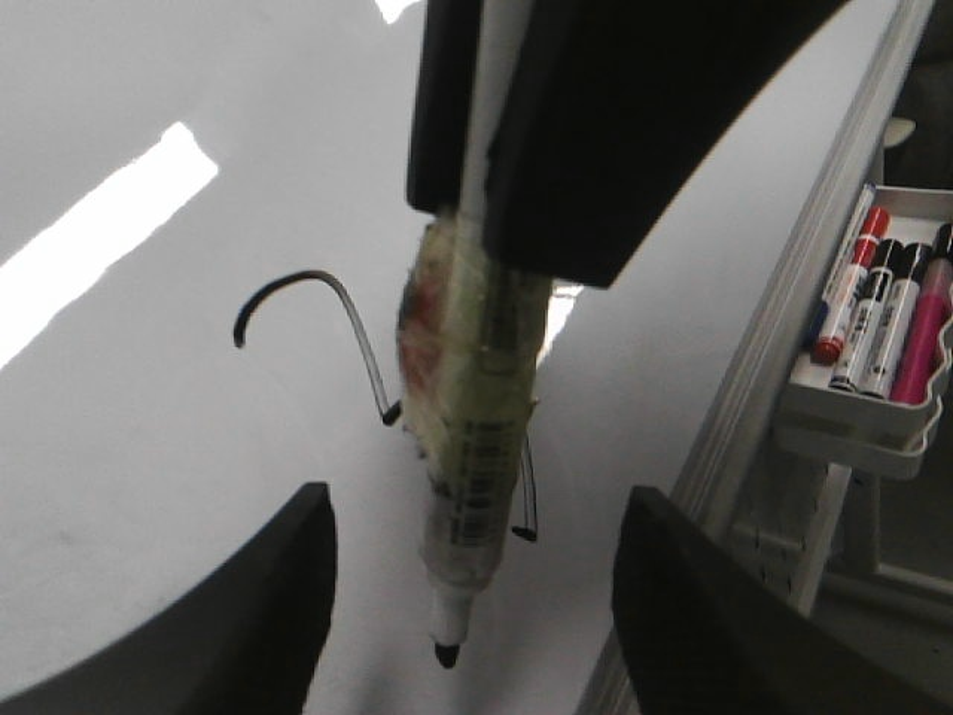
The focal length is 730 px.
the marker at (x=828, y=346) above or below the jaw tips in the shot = above
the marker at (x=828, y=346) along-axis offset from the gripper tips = 29.9 centimeters
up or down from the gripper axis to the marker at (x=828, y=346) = down
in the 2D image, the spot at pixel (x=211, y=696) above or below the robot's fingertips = below
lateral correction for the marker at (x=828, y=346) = right
